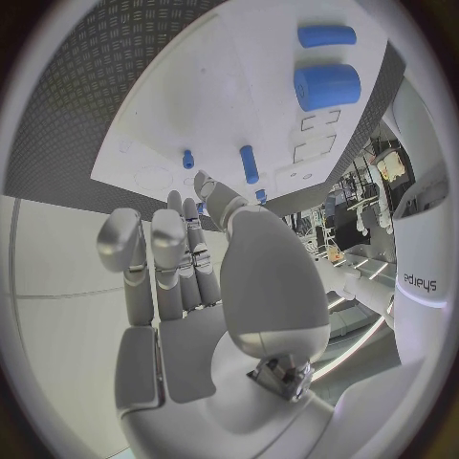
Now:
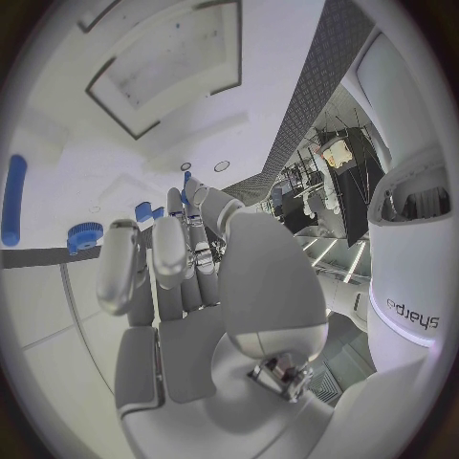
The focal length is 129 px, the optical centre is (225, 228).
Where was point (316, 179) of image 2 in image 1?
[371, 192]
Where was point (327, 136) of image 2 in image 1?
[381, 146]
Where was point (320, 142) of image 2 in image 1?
[375, 151]
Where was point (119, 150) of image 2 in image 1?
[274, 160]
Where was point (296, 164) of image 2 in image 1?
[351, 174]
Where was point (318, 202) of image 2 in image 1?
[372, 217]
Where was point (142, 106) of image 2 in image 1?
[301, 152]
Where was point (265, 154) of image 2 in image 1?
[329, 170]
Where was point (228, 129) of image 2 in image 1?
[316, 159]
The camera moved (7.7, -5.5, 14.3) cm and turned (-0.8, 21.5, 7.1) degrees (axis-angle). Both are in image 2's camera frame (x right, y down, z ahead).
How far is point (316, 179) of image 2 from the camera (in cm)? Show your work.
Same point in image 1: (371, 192)
Lens distortion: too large to triangulate
Depth ≈ 209.3 cm
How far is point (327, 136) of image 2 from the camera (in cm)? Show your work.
Same point in image 1: (381, 146)
Lens distortion: too large to triangulate
Depth ≈ 141.5 cm
